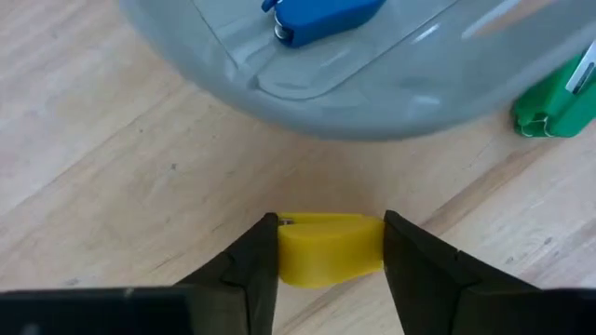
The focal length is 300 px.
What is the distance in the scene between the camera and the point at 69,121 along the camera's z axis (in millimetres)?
92

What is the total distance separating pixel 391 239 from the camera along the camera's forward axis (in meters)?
0.092

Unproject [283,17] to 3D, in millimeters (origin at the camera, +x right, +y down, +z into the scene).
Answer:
(-5, -43, 83)

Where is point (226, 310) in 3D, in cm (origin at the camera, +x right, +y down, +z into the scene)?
(-1.3, 2.5, 5.3)

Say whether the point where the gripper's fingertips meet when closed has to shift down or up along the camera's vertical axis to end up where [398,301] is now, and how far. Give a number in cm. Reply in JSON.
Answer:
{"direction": "down", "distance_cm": 2.0}

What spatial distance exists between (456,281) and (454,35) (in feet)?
0.264

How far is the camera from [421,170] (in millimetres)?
107

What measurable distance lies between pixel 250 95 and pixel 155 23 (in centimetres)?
3.4

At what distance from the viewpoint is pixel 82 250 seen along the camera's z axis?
9.9 cm

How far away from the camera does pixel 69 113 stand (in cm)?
9.1

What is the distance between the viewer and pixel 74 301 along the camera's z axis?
0.115 feet

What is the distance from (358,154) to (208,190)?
0.171ft

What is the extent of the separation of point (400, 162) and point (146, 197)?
87 mm

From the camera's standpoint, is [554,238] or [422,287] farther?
[554,238]

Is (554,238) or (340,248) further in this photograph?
(554,238)

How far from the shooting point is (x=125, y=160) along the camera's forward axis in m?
0.095

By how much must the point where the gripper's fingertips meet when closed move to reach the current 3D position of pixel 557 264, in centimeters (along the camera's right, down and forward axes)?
(9.4, 1.9, 1.1)

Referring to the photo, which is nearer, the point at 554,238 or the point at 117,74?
the point at 117,74

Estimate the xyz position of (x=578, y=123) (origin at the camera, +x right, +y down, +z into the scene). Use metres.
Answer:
(0.090, -0.015, 0.096)

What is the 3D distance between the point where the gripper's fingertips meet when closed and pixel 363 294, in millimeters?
31

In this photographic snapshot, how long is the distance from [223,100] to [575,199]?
0.137 meters

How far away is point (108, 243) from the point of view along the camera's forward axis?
0.326 feet

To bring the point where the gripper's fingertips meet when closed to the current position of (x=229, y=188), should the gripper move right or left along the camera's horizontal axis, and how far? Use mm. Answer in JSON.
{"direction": "left", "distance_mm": 34}

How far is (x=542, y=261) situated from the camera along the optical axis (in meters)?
0.119

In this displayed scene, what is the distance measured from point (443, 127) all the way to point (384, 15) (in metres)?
0.043
